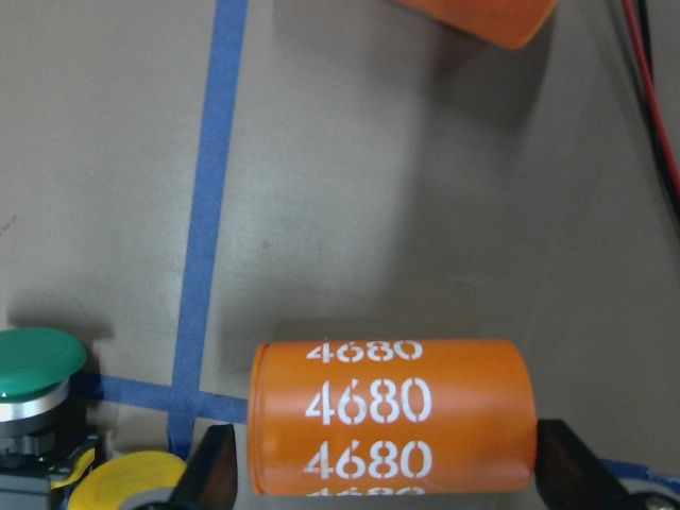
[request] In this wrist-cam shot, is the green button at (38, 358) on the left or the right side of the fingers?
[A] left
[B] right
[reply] [A]
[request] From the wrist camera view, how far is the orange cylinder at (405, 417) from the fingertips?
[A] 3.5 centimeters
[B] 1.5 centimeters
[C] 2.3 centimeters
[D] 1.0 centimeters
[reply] [A]
